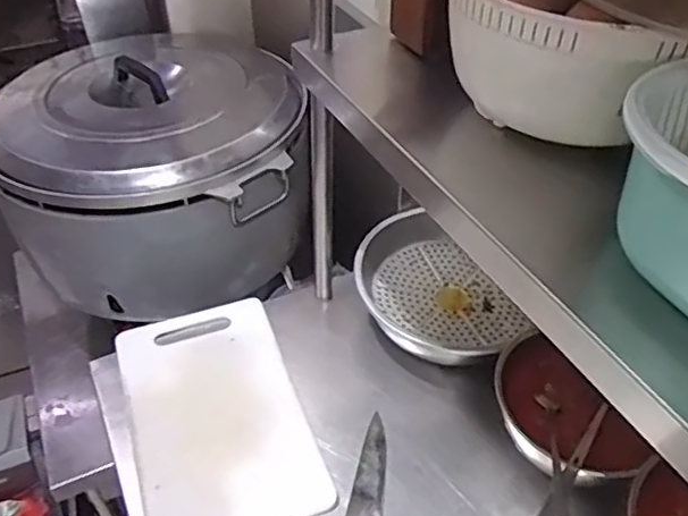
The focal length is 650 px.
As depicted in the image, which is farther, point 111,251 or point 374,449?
point 111,251

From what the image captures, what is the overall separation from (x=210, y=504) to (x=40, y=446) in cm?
56.2

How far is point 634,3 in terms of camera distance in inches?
17.81

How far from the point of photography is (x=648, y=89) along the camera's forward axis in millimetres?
389

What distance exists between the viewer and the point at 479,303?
2.857ft

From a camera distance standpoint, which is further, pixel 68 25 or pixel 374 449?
pixel 68 25

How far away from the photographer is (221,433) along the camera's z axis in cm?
76.4

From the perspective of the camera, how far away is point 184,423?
2.525ft

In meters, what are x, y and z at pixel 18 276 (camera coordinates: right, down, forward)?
(-0.723, 0.041, 1.431)

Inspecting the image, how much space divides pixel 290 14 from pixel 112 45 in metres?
0.323

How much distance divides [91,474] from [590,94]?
0.905 m

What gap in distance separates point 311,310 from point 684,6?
0.577 meters

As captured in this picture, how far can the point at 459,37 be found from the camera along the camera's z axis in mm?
520

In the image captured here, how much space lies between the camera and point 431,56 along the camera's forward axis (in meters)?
0.648

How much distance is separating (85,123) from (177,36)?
305 mm

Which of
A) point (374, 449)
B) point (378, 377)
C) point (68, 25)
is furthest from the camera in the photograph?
point (68, 25)

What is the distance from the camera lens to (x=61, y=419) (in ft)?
3.472

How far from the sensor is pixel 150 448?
2.443 feet

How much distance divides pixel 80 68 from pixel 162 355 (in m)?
0.547

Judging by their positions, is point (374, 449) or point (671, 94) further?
point (374, 449)

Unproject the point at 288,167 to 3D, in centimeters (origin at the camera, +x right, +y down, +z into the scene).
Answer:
(-7.9, -13.0, 92.5)

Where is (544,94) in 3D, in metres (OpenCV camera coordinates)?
(0.145, -0.119, 0.470)

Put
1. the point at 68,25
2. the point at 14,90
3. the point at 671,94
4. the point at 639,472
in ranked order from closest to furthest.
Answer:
1. the point at 671,94
2. the point at 639,472
3. the point at 14,90
4. the point at 68,25
